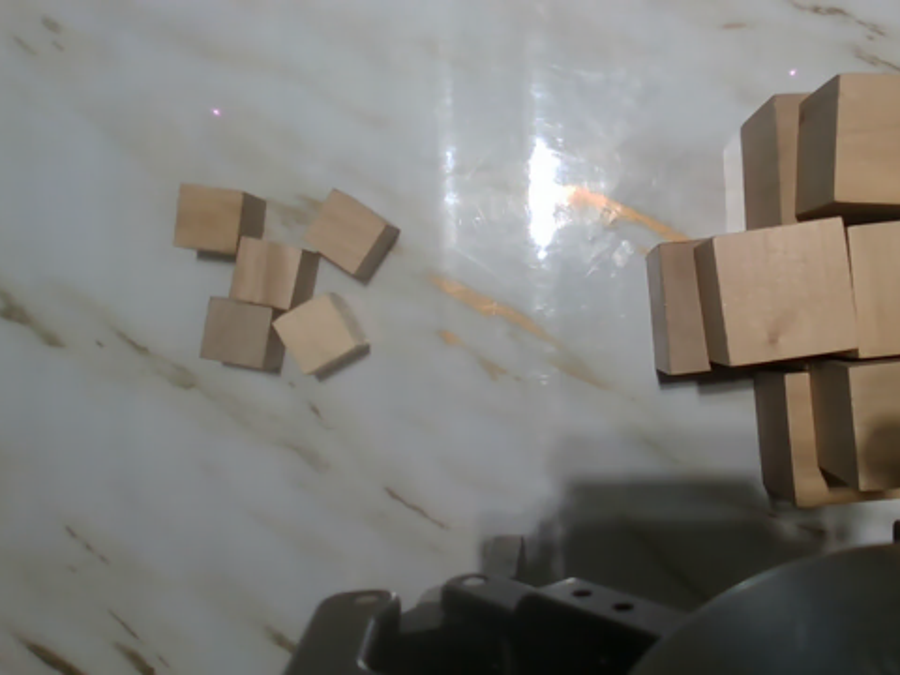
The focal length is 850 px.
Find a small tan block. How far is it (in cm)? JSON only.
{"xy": [349, 233], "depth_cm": 39.8}
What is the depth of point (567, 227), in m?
0.43
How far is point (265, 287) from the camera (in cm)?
39.8
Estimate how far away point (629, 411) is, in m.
0.43
